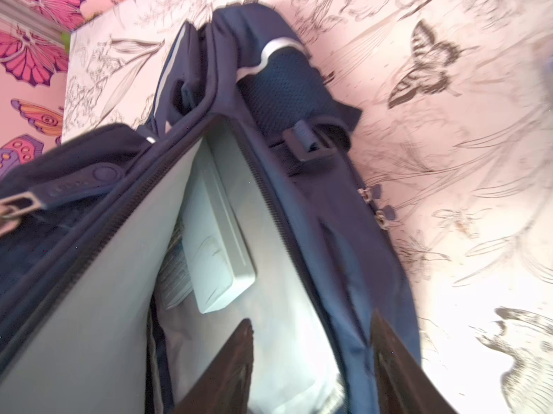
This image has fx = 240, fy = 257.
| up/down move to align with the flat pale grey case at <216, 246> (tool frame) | 43 millimeters down |
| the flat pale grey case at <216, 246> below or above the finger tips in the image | above |
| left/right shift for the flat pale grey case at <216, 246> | 79 millimeters left |
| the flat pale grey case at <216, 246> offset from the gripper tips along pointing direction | 106 millimeters |
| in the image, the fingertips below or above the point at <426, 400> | above |
